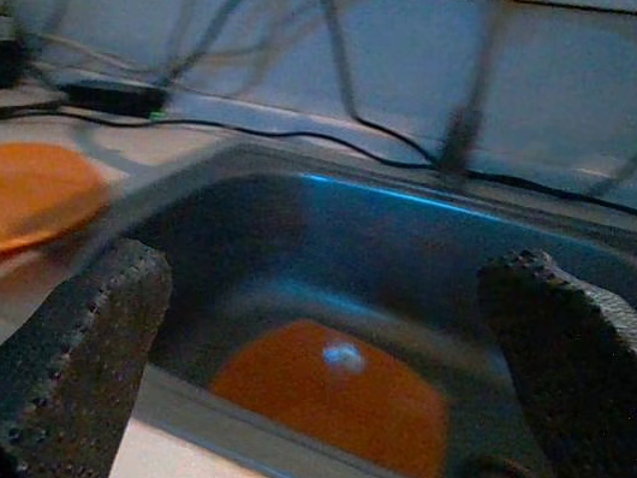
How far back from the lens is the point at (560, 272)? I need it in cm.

Its depth is about 8.9 cm.

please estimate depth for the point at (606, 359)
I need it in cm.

Approximately 7.3 cm.

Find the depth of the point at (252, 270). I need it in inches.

22.6 in or so.

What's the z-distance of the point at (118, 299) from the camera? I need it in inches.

3.0 in or so.

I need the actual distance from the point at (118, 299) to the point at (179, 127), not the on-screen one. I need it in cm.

Straight line: 60.9 cm.

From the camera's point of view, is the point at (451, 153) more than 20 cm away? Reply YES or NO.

YES

